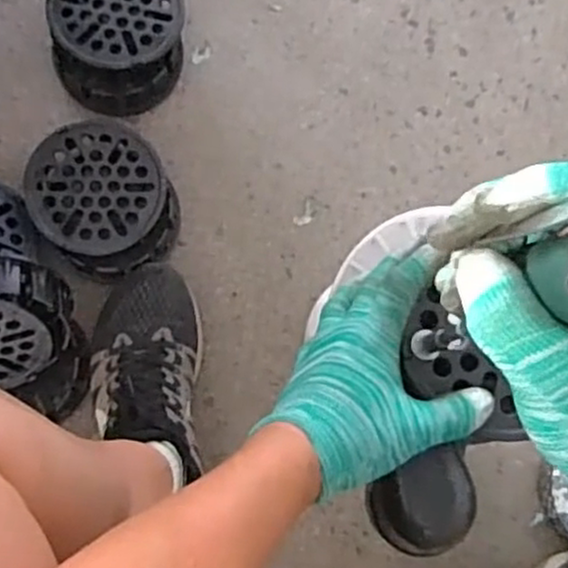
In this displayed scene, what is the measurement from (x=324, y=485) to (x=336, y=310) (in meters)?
0.136

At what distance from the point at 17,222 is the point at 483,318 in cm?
56.2

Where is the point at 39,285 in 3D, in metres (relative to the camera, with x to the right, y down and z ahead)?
(-0.213, 0.002, 0.624)

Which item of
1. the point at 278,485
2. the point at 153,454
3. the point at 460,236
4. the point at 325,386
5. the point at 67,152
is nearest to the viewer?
the point at 460,236

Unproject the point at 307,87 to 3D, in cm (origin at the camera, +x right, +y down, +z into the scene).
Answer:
(2.6, -21.5, 78.8)

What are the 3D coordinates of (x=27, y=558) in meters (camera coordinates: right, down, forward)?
(-0.115, 0.123, 0.318)

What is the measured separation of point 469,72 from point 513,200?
1.974ft

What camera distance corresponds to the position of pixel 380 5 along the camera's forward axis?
0.808m

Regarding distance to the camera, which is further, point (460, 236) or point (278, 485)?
point (278, 485)

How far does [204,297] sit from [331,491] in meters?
0.373

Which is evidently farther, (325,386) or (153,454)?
(153,454)

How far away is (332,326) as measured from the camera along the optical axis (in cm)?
48.4

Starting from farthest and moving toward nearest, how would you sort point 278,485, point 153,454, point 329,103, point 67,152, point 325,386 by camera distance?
1. point 329,103
2. point 67,152
3. point 153,454
4. point 325,386
5. point 278,485

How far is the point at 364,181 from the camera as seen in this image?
2.559 ft

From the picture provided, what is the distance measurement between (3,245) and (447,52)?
52.1cm

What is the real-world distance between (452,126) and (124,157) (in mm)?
361

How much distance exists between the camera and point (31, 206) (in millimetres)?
696

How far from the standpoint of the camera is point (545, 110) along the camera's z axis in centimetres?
81.7

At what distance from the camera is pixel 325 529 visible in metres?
0.723

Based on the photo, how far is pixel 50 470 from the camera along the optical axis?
0.369 meters

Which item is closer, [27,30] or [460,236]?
[460,236]

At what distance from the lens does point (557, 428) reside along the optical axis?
25.9 cm

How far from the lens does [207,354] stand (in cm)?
73.5
